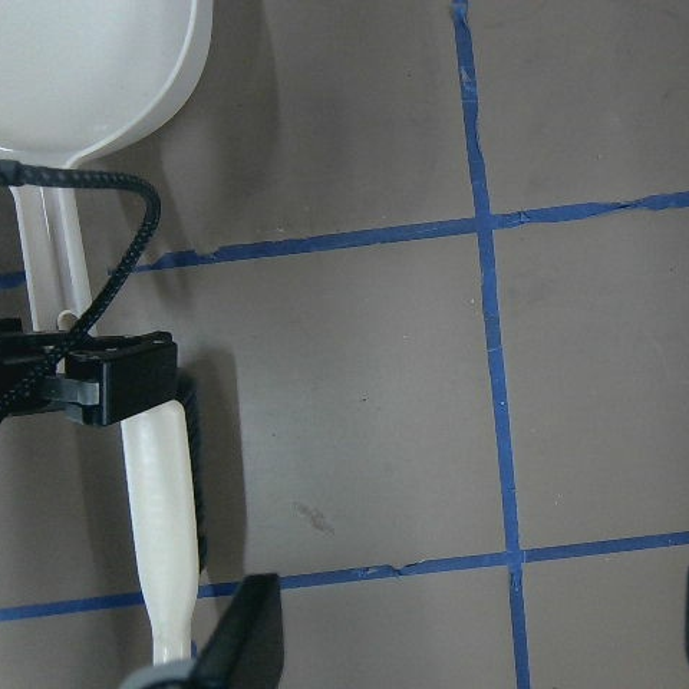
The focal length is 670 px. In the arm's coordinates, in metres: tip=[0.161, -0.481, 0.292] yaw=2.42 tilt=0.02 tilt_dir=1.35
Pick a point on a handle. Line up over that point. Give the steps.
Handle: at (157, 452)
Spot straight below the gripper: (444, 373)
Error right in the image ~ -0.176 m
Error up in the image ~ -0.033 m
Image right, in the arm's axes = (cos(yaw), sin(yaw)) = (cos(2.42), sin(2.42)) = (-0.751, 0.661)
Image up, in the arm's axes = (-sin(yaw), cos(yaw)) = (-0.661, -0.751)
Move = error right * image right + error up * image up = -0.176 * (-0.751, 0.661) + (-0.033) * (-0.661, -0.751) = (0.154, -0.092) m
Goal = tip + move = (0.161, -0.481) + (0.154, -0.092) = (0.315, -0.573) m
Length of the move = sqrt(0.154**2 + (-0.092)**2) = 0.179 m
Lined up before the move (within 0.02 m)? 0.179 >= 0.02, so no
